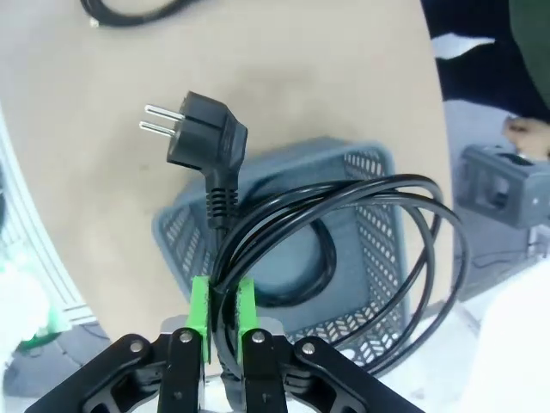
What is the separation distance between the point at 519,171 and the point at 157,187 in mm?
1353

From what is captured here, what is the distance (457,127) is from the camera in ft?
4.183

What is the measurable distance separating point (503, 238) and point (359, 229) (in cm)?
170.2

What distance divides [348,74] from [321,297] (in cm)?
31.6

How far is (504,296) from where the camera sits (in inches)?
21.09

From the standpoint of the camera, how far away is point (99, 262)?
1.295 feet

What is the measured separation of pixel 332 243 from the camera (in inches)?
16.22

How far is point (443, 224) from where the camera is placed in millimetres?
449

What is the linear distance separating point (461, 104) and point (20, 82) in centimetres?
158.2

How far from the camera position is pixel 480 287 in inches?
65.07

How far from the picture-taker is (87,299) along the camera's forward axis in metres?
0.413

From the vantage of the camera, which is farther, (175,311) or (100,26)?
(175,311)

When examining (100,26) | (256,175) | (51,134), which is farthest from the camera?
(51,134)

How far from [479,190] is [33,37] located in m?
1.759

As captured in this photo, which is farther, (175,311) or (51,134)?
(175,311)

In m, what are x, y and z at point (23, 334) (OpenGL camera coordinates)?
(-0.608, -0.288, -0.539)

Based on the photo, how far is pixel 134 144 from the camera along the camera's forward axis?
349 millimetres

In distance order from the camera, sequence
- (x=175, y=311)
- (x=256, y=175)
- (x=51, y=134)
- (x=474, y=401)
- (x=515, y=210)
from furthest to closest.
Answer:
(x=515, y=210) → (x=474, y=401) → (x=175, y=311) → (x=51, y=134) → (x=256, y=175)

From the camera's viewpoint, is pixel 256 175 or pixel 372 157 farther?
pixel 372 157

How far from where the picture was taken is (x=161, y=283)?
0.419 meters

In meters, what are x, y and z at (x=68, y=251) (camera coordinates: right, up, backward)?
(-0.299, -0.053, -0.382)

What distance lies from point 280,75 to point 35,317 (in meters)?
0.743

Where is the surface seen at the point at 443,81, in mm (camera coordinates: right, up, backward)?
(446, 355, -698)
